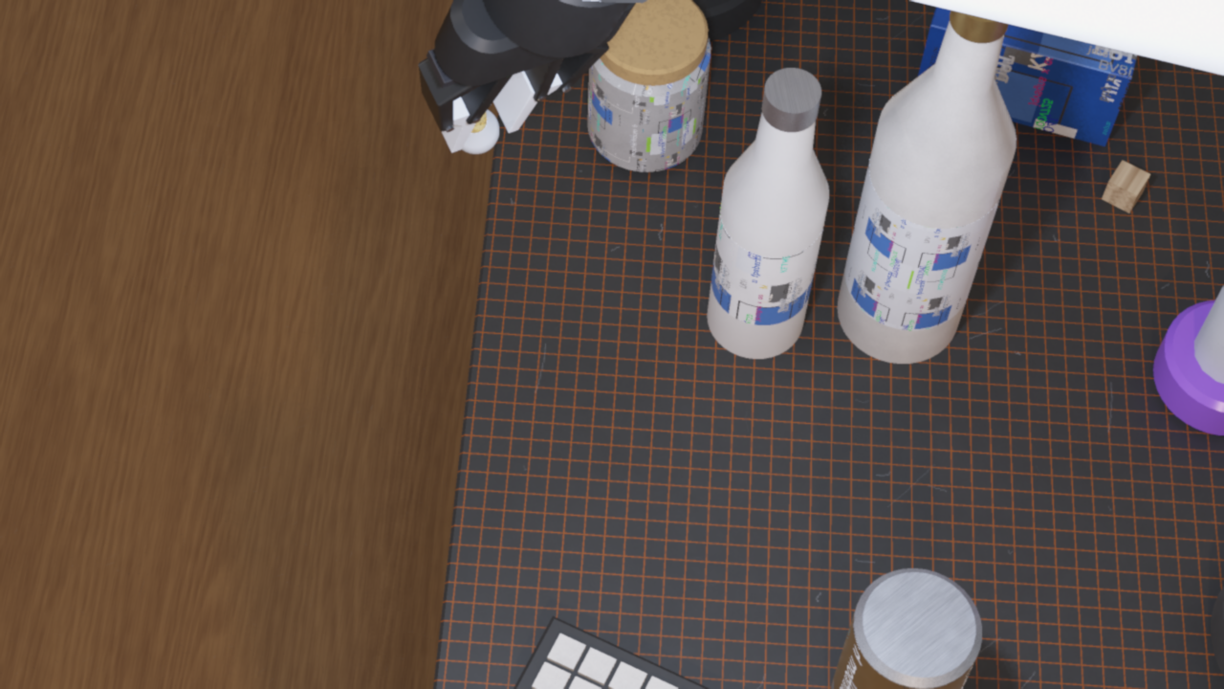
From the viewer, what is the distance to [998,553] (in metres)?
1.232

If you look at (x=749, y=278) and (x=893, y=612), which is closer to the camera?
(x=893, y=612)

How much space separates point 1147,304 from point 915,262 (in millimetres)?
206

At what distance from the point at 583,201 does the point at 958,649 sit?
0.421 meters

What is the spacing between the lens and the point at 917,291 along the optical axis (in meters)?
1.223

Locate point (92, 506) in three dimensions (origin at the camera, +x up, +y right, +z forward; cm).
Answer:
(-17.3, -55.6, 225.4)

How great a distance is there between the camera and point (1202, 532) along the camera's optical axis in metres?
1.243

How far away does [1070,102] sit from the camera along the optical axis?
1.357 m

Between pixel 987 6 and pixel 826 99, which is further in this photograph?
pixel 826 99

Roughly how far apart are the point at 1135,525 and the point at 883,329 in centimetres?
18.8

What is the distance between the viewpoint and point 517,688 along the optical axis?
116.7 cm

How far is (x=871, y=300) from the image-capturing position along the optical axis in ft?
4.103

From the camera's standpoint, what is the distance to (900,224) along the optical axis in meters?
1.175

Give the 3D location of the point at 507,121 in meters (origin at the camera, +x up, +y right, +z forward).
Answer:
(0.118, -0.055, 1.113)

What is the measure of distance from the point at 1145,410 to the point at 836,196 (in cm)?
23.7

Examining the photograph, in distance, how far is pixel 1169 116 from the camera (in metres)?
1.398

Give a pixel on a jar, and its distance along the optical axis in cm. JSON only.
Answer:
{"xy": [651, 87], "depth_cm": 128.6}

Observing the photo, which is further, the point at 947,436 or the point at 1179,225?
the point at 1179,225
